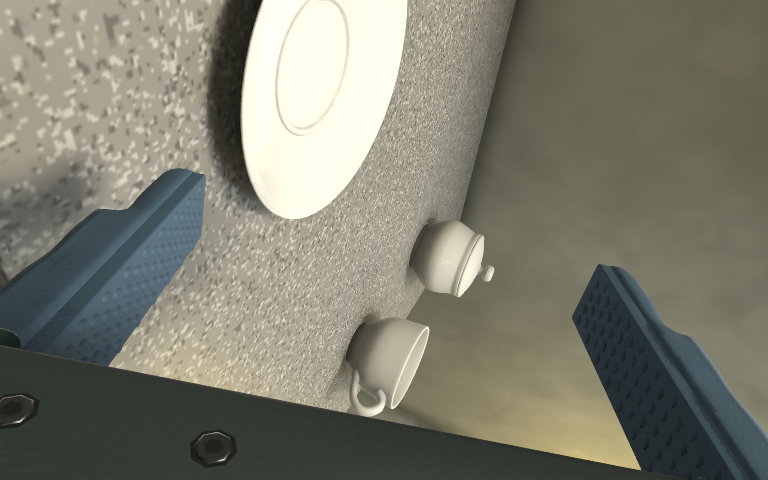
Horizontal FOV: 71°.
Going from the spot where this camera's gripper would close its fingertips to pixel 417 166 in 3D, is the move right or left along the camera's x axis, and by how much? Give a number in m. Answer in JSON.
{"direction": "right", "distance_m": 0.028}

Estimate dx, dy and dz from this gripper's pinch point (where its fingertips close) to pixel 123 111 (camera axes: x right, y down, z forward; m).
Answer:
(-0.089, -0.045, 0.022)

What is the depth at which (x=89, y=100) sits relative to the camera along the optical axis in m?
0.162

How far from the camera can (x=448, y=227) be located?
24.05 inches

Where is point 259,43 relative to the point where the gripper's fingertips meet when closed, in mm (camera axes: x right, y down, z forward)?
(-49, -74, 41)

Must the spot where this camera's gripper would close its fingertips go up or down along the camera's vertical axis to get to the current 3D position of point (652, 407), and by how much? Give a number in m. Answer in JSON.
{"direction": "down", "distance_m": 0.033}

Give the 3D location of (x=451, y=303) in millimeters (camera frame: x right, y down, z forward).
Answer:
(122, 114, 966)

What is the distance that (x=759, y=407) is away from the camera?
31.39 inches

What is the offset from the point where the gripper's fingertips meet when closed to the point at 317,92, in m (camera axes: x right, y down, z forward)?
(-0.038, -0.078, 0.120)

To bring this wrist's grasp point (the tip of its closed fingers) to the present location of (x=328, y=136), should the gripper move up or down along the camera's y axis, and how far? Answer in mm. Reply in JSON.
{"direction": "up", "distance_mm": 60}

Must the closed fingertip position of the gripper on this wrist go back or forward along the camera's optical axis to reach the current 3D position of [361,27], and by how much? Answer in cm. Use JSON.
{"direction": "forward", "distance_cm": 13.1}

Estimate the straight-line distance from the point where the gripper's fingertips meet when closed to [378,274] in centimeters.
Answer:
37.9

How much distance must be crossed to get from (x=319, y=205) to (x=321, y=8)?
0.099 m

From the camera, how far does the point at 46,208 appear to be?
0.531 feet

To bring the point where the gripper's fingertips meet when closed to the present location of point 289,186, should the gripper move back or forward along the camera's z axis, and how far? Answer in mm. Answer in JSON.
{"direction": "forward", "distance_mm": 111}

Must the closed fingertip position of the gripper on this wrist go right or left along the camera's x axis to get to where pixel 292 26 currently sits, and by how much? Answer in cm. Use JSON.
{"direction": "left", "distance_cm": 4.4}

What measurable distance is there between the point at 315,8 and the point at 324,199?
98mm

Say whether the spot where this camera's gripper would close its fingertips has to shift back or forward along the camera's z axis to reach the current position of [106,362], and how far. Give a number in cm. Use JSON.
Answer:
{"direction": "back", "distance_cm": 4.9}

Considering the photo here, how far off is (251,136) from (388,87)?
0.133 m

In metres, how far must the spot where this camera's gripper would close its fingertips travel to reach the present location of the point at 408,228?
0.420
